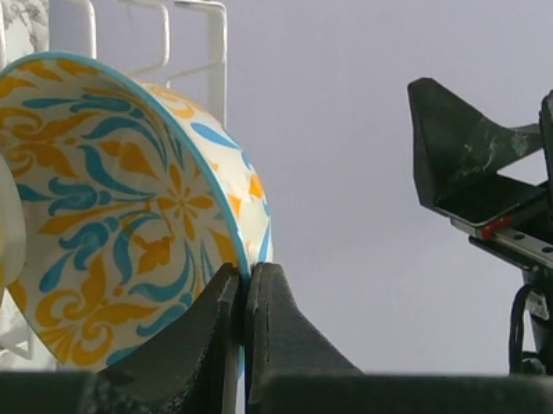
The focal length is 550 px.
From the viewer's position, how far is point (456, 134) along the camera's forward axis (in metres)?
0.322

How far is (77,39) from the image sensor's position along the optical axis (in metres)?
0.591

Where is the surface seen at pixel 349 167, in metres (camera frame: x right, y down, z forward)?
(0.085, -0.046, 0.637)

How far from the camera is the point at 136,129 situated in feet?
0.617

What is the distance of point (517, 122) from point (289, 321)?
601mm

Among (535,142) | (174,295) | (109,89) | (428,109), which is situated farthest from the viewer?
(535,142)

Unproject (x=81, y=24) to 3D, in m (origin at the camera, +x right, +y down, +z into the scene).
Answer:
(-0.213, -0.199, 0.591)

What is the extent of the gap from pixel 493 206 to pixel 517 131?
59 mm

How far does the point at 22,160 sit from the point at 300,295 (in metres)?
0.503

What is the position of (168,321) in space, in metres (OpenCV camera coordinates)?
(-0.039, 0.041, 0.197)

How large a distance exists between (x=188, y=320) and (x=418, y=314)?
0.611 meters

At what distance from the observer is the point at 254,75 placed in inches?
24.31

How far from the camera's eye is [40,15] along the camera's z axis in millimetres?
538

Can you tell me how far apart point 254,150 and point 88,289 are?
1.445 ft

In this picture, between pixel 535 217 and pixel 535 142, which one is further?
pixel 535 142

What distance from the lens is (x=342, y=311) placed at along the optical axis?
2.198 feet

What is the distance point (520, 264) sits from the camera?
11.14 inches

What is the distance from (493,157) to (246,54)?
0.351m

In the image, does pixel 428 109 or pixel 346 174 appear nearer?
pixel 428 109

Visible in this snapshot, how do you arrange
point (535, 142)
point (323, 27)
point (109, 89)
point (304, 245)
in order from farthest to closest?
1. point (304, 245)
2. point (323, 27)
3. point (535, 142)
4. point (109, 89)

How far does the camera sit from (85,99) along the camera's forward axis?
0.176 m

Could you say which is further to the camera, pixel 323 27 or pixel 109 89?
pixel 323 27

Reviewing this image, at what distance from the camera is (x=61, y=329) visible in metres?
0.202
